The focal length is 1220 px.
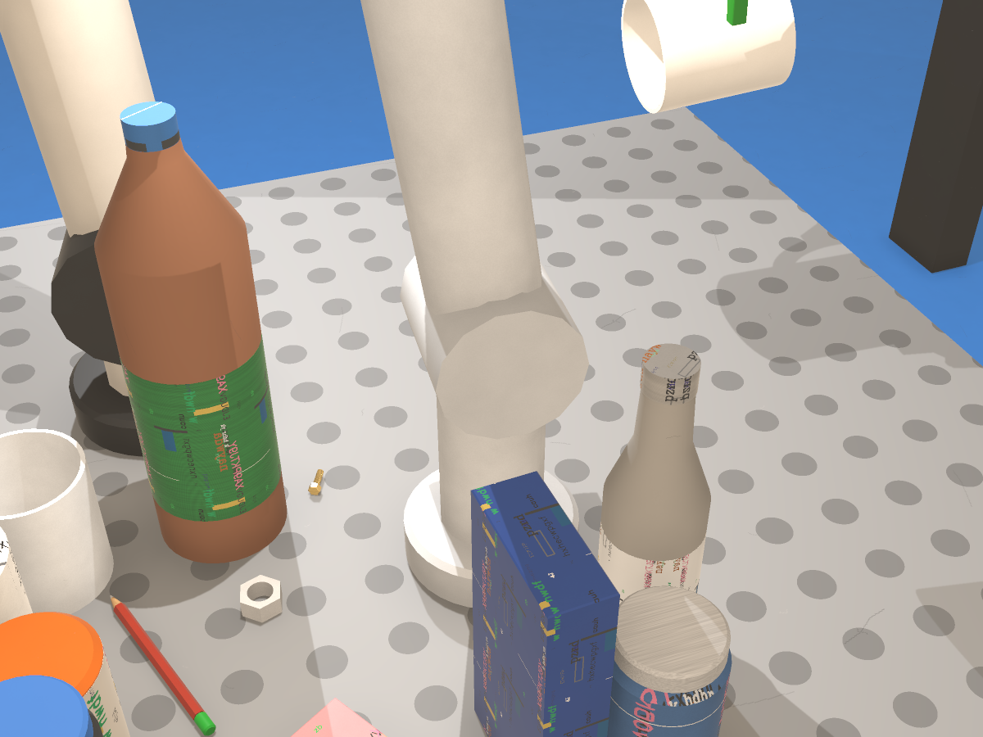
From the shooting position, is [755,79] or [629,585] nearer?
[629,585]

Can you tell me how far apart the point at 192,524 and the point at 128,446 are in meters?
0.129

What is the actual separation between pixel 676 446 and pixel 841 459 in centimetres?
31.5

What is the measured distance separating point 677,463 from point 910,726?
23.3cm

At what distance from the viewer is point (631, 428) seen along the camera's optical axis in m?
0.938

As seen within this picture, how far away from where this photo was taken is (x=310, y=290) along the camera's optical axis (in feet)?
3.574

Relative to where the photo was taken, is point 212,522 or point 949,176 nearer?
point 212,522

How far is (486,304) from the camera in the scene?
2.199 feet

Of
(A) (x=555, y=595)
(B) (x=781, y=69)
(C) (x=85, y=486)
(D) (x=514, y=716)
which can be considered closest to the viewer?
(A) (x=555, y=595)

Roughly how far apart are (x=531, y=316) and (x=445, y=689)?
0.797ft

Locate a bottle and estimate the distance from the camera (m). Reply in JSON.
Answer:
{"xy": [658, 483], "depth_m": 0.650}

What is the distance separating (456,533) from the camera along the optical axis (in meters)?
0.795

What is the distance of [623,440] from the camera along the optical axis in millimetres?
927

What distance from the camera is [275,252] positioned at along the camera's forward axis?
1.139 metres

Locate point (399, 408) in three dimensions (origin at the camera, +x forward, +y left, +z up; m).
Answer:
(0.958, 0.072, -0.031)

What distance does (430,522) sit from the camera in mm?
809

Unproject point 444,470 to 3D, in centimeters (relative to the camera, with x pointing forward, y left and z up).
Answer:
(77.3, 3.0, -6.5)

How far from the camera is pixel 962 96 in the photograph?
2.368m
